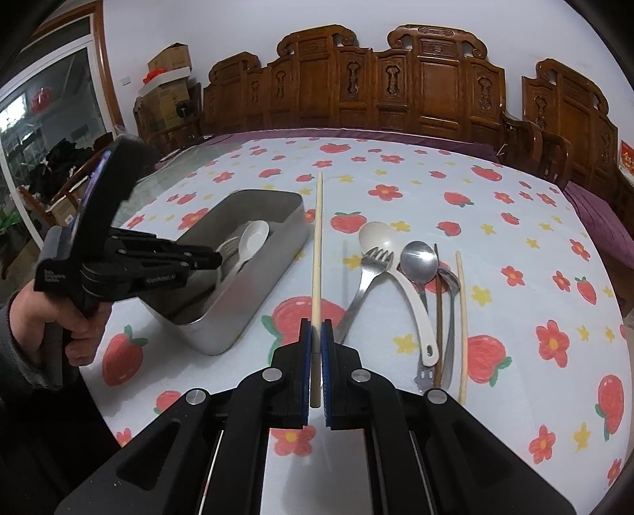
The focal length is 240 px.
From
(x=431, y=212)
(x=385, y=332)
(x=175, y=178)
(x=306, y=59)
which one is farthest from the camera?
(x=306, y=59)

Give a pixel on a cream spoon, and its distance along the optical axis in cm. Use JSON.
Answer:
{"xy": [380, 238], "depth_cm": 26.7}

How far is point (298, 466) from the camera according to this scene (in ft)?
0.432

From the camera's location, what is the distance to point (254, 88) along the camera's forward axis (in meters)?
1.301

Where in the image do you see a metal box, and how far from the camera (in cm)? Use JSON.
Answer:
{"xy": [277, 234], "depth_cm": 24.3}

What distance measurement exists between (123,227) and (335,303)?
554 mm

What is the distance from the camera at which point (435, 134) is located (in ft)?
3.206

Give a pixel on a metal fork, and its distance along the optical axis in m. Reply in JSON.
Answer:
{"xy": [365, 277], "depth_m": 0.244}

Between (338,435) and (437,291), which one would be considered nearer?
(338,435)

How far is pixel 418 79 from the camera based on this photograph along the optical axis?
870mm

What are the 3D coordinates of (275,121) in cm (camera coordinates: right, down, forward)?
(-25.9, -94.6, 136.2)

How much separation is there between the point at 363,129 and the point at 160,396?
132.1 centimetres

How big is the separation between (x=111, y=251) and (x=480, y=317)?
0.310 metres

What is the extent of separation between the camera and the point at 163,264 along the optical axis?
14.9 centimetres

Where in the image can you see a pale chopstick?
[317, 246]

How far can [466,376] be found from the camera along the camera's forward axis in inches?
6.28

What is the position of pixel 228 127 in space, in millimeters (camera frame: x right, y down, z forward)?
(-667, -1062, 1554)

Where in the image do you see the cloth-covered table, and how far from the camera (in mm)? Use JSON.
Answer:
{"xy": [515, 246], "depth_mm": 256}

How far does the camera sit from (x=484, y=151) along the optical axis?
815 millimetres

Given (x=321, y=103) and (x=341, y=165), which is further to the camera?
(x=321, y=103)

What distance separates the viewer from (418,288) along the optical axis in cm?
23.3

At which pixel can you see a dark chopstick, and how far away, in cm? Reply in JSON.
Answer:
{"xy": [438, 317], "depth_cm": 20.5}

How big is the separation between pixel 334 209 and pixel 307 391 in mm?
311
